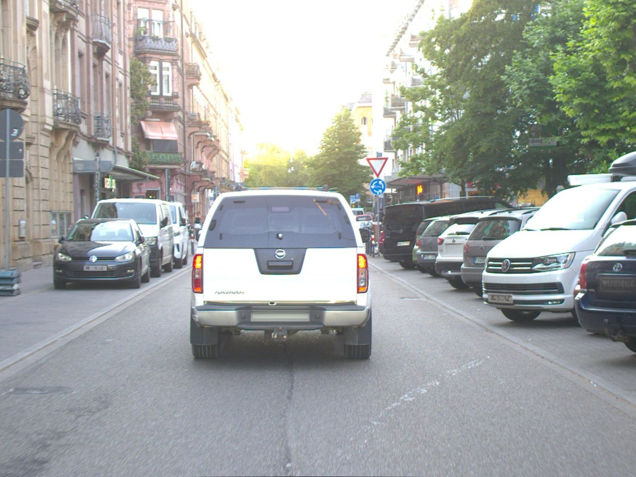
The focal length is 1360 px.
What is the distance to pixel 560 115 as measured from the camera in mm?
43377

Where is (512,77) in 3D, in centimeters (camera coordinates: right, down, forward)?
(670, -551, 4698)

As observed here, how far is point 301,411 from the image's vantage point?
34.6 feet

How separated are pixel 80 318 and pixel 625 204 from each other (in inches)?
306

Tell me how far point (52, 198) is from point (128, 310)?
1811 cm

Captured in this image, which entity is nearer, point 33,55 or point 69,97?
point 33,55

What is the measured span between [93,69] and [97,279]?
21866 millimetres

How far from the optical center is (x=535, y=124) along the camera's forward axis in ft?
153

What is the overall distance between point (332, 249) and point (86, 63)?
110ft

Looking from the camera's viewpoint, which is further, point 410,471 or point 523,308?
point 523,308

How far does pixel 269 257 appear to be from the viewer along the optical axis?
512 inches

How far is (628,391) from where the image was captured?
38.5 feet

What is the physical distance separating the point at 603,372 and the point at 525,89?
103ft

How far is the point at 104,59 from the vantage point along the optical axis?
4864 centimetres

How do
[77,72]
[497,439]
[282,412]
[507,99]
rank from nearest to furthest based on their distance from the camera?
[497,439]
[282,412]
[77,72]
[507,99]

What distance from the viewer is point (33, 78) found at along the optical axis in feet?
116

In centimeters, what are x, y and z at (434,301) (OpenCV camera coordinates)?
(212, 113, 2479)

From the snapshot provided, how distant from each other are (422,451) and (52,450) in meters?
2.40

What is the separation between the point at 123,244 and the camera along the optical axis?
27814 millimetres

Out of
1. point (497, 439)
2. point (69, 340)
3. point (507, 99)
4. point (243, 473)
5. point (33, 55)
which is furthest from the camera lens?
point (507, 99)

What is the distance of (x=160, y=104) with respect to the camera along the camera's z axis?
77683 mm

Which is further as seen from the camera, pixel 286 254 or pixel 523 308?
pixel 523 308

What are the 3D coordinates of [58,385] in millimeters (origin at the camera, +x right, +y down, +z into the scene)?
(-2303, 1298, 12061)
